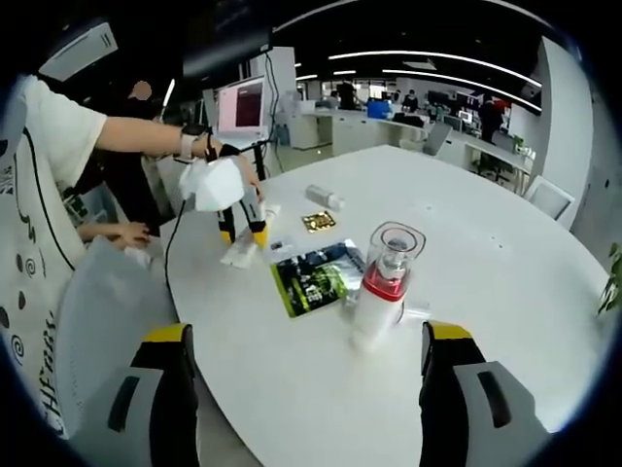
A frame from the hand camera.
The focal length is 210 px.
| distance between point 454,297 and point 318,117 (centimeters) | 377.6 |
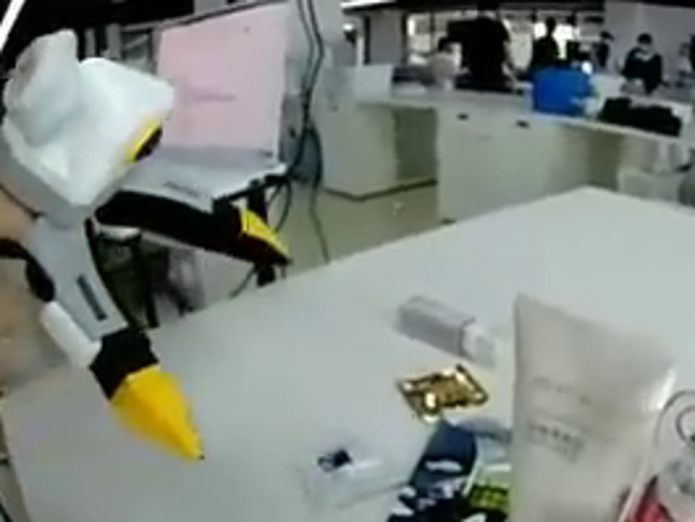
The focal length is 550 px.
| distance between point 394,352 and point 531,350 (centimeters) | 35.0 |
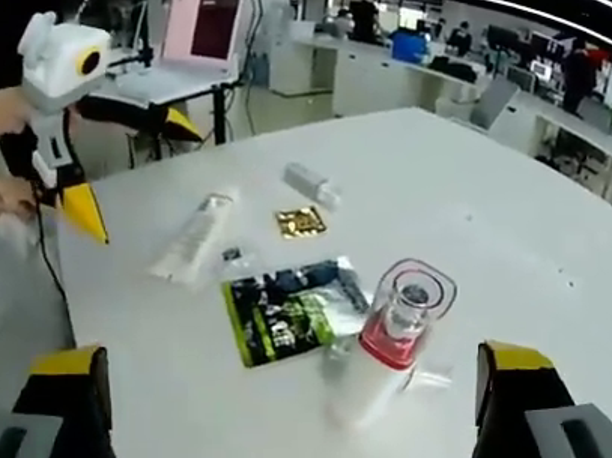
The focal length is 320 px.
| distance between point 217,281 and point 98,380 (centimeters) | 29.1 |
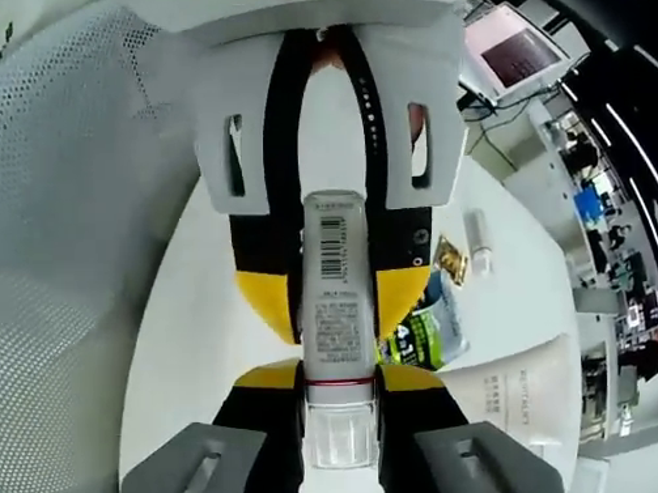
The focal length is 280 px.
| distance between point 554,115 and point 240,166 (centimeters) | 528.1 |
